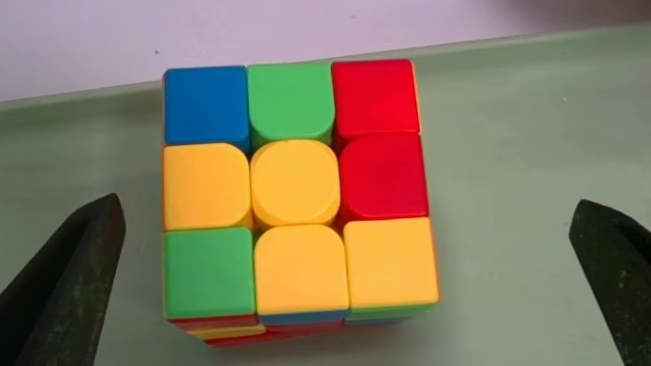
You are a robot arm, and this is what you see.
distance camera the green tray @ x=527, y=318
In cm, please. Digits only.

17

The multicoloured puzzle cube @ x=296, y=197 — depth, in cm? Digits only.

13

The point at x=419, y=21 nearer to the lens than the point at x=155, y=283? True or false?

false

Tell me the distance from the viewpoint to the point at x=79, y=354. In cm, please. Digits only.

9

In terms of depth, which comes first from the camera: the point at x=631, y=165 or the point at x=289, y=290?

point at x=289, y=290

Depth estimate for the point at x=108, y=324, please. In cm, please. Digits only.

17

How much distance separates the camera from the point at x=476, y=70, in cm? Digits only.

20

